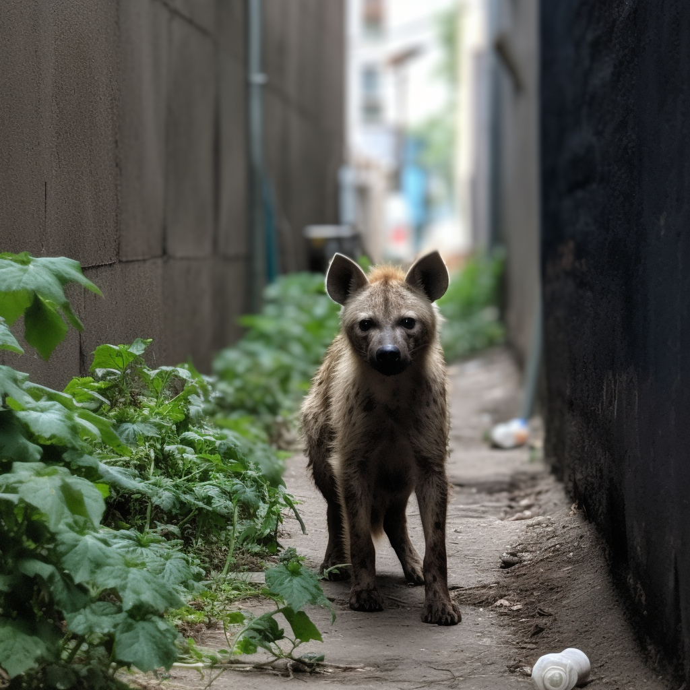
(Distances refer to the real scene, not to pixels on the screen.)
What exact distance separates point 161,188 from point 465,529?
2.72 m

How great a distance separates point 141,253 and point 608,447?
2.77m

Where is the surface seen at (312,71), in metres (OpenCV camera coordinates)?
(-0.48, -3.99, 15.03)

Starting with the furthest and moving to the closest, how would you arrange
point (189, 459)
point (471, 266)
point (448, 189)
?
point (448, 189)
point (471, 266)
point (189, 459)

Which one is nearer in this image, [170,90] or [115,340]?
[115,340]

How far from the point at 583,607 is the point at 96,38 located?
334cm

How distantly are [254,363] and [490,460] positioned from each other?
2053mm

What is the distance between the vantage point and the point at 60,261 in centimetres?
321

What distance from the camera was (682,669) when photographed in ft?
10.1

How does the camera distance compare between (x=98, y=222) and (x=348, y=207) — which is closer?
(x=98, y=222)

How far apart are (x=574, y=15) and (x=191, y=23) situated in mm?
2794

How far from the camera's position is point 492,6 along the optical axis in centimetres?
1680

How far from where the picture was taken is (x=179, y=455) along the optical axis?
13.6ft

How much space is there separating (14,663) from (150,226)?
3.61 m

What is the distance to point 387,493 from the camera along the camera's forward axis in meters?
4.53

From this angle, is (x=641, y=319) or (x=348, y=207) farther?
(x=348, y=207)

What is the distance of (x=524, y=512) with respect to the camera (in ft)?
18.7

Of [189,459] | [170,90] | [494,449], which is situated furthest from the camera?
[494,449]

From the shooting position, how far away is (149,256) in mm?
5875

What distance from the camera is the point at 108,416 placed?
404 centimetres

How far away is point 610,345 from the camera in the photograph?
4.29m

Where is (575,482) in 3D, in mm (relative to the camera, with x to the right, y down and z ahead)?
(1167, 693, 5219)

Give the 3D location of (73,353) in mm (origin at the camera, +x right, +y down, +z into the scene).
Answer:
(-1178, 37, 4484)
